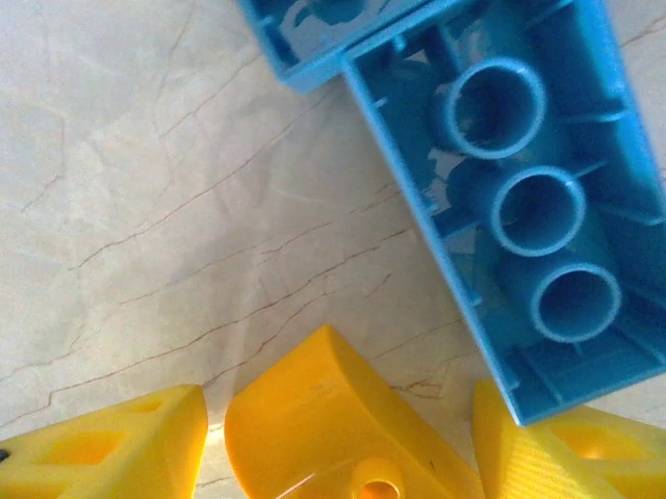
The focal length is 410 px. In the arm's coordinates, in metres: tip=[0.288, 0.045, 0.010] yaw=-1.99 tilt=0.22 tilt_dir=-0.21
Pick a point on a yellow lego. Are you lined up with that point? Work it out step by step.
Yellow lego: at (302, 411)
Spot straight below the gripper: (334, 404)
Gap right in the image ~ -0.005 m
Gap up in the image ~ 0.007 m
Image right, in the arm's axes = (cos(yaw), sin(yaw)) = (cos(-1.99), sin(-1.99)) = (-0.407, -0.913)
Image up, in the arm's axes = (-sin(yaw), cos(yaw)) = (0.913, -0.407)
Move = gap right * image right + gap up * image up = -0.005 * (-0.407, -0.913) + 0.007 * (0.913, -0.407) = (0.008, 0.002) m
New position = tip + move = (0.288, 0.045) + (0.008, 0.002) = (0.296, 0.047) m
Length of the move = sqrt(0.008**2 + 0.002**2) = 0.008 m
Lined up (within 0.02 m)? 0.008 < 0.02, so yes
